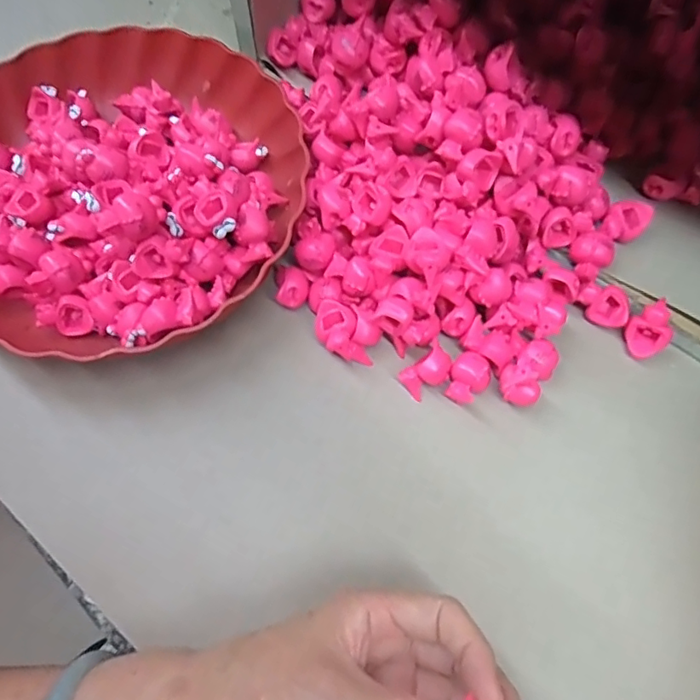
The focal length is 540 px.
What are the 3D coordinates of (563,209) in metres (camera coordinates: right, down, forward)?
(0.135, -0.089, 0.341)

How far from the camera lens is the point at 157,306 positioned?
301 mm

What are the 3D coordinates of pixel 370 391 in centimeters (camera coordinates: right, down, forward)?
(1.3, 2.6, 33.6)

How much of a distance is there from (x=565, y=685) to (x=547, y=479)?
0.340 feet

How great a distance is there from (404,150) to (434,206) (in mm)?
43

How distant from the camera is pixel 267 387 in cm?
34.0

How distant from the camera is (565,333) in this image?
35.1cm

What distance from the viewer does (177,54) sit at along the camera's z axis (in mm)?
393

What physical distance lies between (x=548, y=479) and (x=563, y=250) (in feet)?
0.495

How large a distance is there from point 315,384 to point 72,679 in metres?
0.193

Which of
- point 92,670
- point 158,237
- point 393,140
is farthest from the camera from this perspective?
point 393,140

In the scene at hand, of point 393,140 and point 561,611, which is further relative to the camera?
point 393,140

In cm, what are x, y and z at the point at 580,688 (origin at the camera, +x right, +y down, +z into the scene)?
(11.7, 17.2, 27.4)

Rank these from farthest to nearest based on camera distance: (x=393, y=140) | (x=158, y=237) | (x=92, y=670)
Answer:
(x=393, y=140) → (x=158, y=237) → (x=92, y=670)

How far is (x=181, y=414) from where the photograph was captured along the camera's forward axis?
0.333 m

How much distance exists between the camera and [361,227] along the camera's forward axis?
0.329 metres

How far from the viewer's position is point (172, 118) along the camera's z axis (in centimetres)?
38.2

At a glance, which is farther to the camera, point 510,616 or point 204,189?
point 204,189

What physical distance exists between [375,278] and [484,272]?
6.4 centimetres

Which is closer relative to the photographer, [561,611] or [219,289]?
[561,611]

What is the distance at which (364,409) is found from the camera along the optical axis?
0.332 metres

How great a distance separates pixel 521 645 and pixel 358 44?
0.384 metres

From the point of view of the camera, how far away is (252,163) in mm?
380
